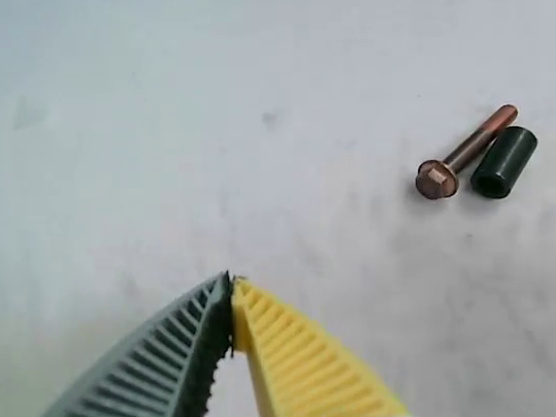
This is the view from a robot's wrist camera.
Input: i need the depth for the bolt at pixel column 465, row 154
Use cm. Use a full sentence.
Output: By my estimate, the bolt at pixel column 465, row 154 is 22.4 cm from the camera.
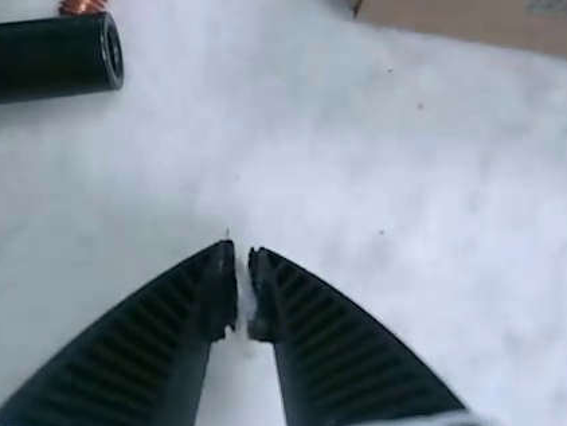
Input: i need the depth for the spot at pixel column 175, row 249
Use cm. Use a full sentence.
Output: By my estimate, the spot at pixel column 175, row 249 is 14.5 cm from the camera.
